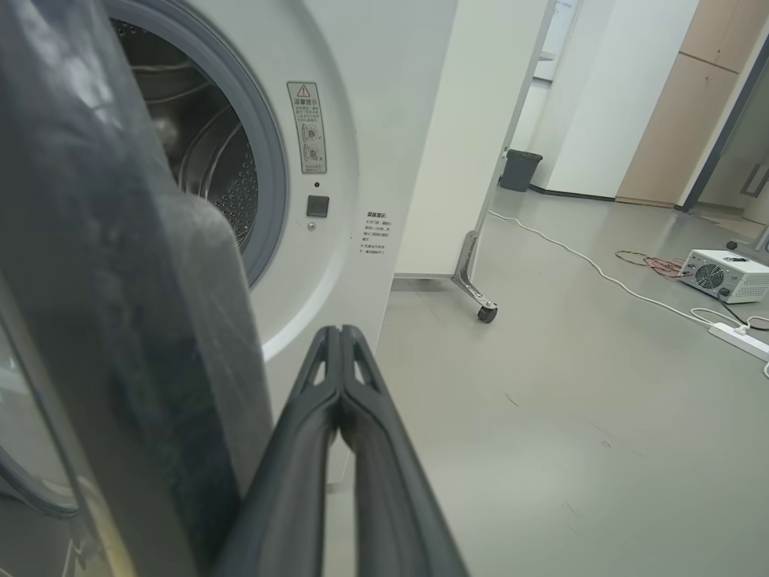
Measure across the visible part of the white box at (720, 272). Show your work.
Real size: about 35.7 cm
Edges: (687, 259), (767, 292)
Size in pixels = sqrt((767 - 687)^2 + (292 - 259)^2) = 87 px
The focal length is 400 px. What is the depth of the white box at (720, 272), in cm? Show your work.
Depth = focal length * real size / size in pixels = 400 * 35.7 / 87 = 164.1 cm
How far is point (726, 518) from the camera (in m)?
0.678
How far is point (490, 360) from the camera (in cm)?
103.6
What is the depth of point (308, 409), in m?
0.079
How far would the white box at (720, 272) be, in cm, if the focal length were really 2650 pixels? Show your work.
Depth = focal length * real size / size in pixels = 2650 * 35.7 / 87 = 1087.4 cm
